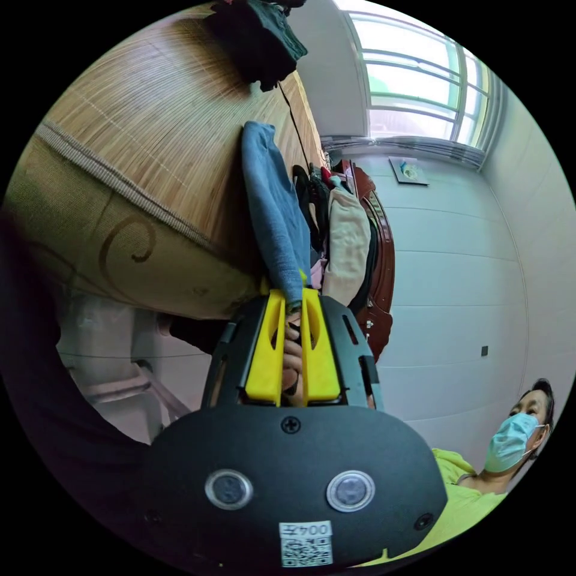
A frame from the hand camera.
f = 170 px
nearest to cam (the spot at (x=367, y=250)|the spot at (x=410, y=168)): The spot at (x=367, y=250).
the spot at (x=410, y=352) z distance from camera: 158.0 centimetres.
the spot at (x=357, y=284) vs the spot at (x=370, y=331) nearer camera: The spot at (x=357, y=284).
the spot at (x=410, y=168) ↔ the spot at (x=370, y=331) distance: 279.0 centimetres.
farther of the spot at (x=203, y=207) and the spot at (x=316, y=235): The spot at (x=316, y=235).
